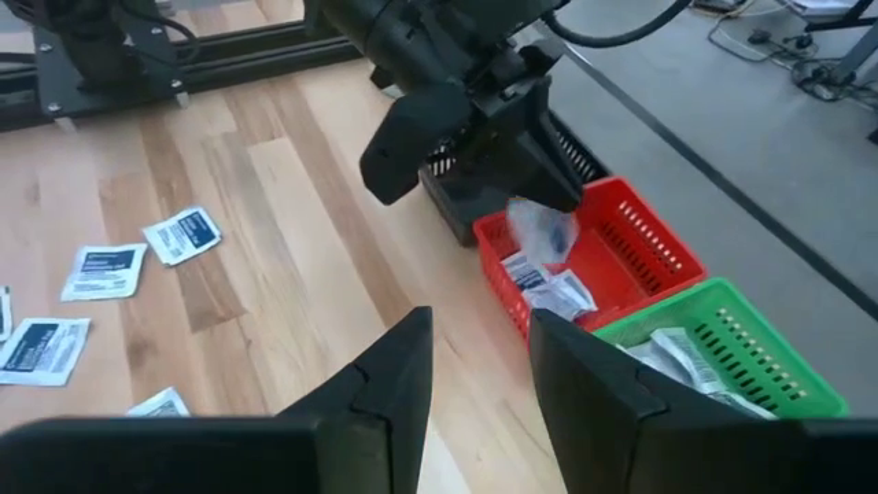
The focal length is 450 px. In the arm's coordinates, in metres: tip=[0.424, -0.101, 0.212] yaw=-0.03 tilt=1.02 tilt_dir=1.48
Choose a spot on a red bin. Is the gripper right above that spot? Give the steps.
Red bin: pixel (624, 254)
Spot straight below the gripper: (425, 488)
Gap right in the picture ~ 0.174 m
Gap up in the picture ~ 0.187 m
Picture right, in the arm's axes = (cos(yaw), sin(yaw)) = (cos(-0.03), sin(-0.03)) = (1.000, -0.030)
Picture up, in the arm's axes = (-sin(yaw), cos(yaw)) = (0.030, 1.000)
Move = gap right * picture right + gap up * picture up = 0.174 * (1.000, -0.030) + 0.187 * (0.030, 1.000) = (0.180, 0.182) m
Goal = tip + move = (0.424, -0.101) + (0.180, 0.182) = (0.604, 0.081) m
Length of the move = sqrt(0.180**2 + 0.182**2) = 0.256 m
Lined up (within 0.02 m)? 0.256 >= 0.02, so no
